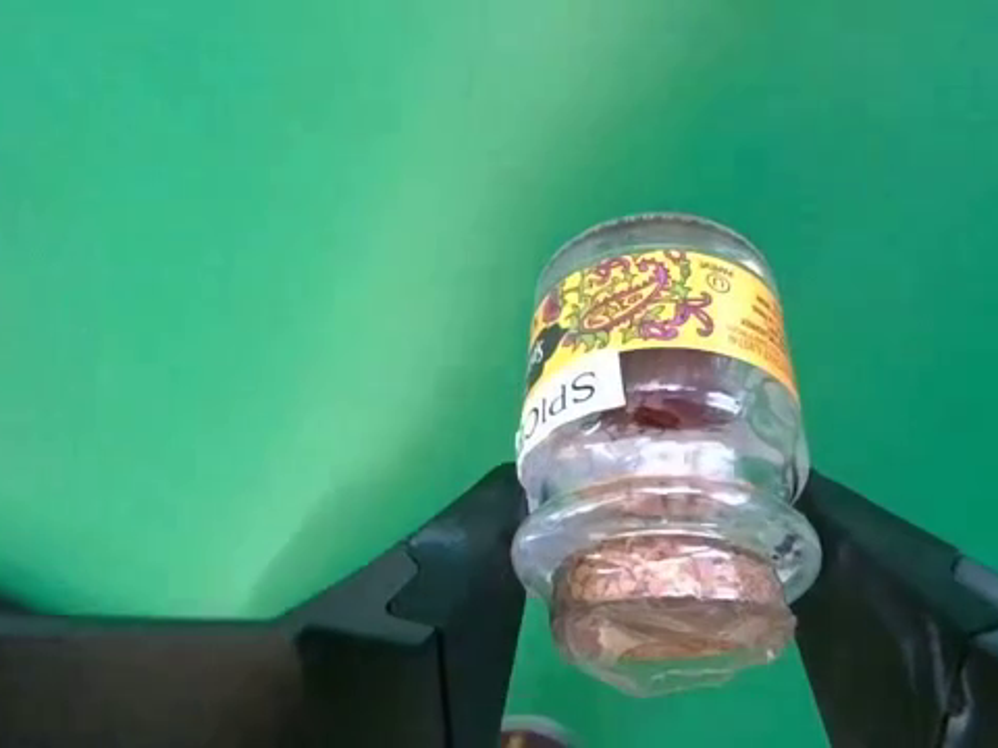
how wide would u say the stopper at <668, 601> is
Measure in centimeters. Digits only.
2.7
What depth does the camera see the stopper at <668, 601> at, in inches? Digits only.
2.8
